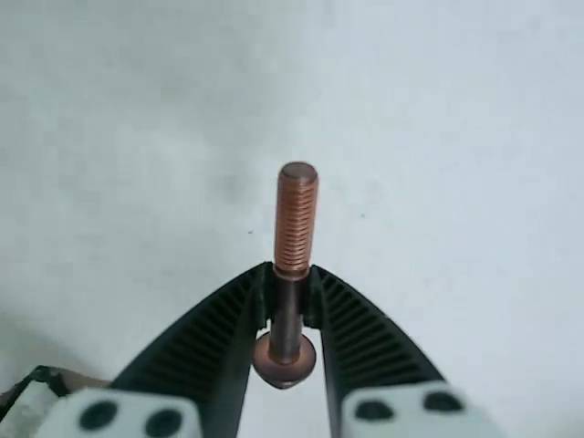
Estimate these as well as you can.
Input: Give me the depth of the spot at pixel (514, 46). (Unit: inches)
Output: Roughly 5.6 inches
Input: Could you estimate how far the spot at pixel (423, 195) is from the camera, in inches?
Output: Roughly 7.0 inches
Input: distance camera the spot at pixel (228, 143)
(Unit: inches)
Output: Roughly 6.8 inches
